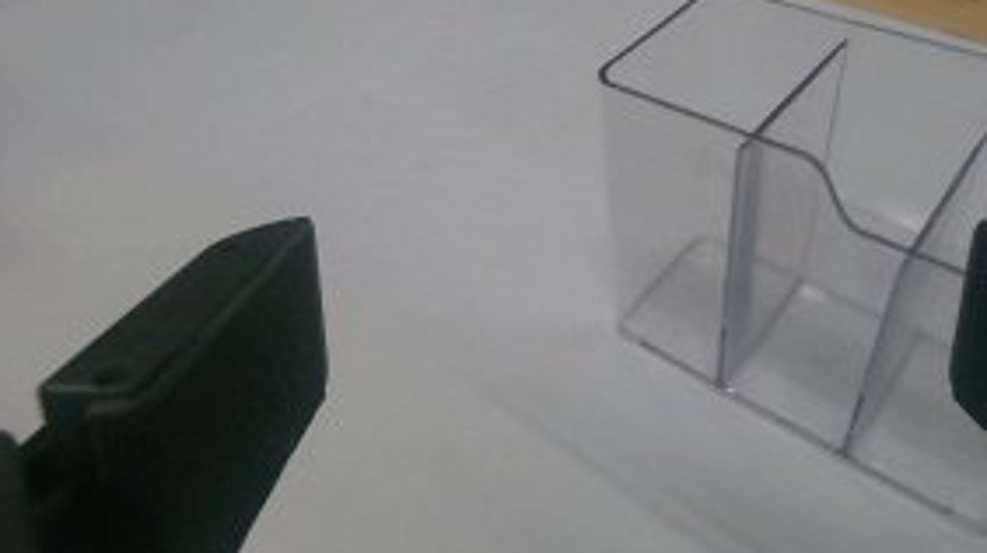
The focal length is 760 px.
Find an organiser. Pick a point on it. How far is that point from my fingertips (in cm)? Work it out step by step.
Where the fingertips would meet: pixel (612, 250), depth: about 11.2 cm
Organiser: pixel (796, 295), depth: about 18.9 cm
Forward = object depth - fingertip depth = 18.9 - 11.2 = 7.7 cm
Right of the fingertips: about 5.2 cm
Down from the fingertips: about 1.6 cm
Straight-line distance = sqrt(forward^2 + right^2 + down^2) = sqrt(7.7^2 + 5.2^2 + 1.6^2) = 9.4 cm
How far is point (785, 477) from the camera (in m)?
0.21
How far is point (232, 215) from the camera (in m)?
0.32
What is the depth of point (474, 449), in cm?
22.9
